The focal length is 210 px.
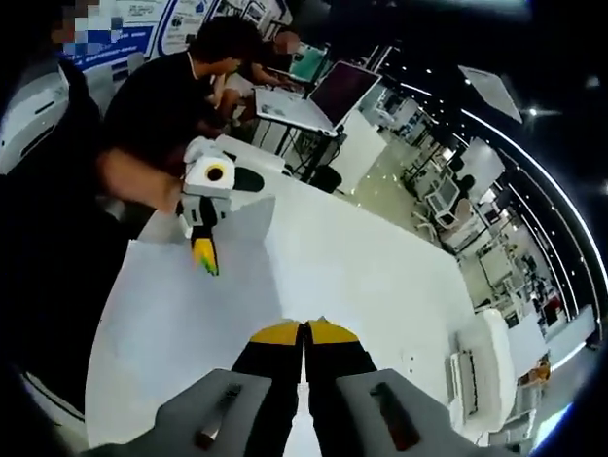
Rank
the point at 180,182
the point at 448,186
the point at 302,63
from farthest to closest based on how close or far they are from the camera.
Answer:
the point at 448,186 → the point at 302,63 → the point at 180,182

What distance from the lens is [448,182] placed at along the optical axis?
7.568ft

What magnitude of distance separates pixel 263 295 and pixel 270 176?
13.46 inches

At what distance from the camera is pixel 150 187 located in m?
0.30

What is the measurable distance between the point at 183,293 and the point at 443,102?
5891 mm

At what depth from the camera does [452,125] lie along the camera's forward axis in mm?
3708

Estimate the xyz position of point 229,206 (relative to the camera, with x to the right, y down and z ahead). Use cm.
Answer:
(-11.8, -3.5, 30.6)

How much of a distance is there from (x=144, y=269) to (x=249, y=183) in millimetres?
310

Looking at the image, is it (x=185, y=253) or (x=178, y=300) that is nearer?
(x=178, y=300)

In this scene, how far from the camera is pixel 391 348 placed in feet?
1.19

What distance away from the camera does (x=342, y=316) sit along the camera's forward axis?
37.0 centimetres

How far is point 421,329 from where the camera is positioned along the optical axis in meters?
0.43

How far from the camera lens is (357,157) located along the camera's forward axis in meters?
1.96

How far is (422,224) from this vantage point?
2749 mm

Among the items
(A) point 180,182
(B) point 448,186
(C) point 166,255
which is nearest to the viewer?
(C) point 166,255

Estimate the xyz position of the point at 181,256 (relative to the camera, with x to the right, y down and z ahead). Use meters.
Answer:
(-0.206, 0.047, 0.299)

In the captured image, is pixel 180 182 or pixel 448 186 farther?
pixel 448 186

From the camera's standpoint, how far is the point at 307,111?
2.156 ft

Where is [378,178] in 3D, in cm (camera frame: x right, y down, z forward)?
(130.2, -86.4, 333.0)

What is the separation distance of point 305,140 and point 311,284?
2442 millimetres

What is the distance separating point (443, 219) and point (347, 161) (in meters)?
1.71

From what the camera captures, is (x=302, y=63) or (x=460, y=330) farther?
(x=302, y=63)

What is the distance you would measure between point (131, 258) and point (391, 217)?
9.032 feet
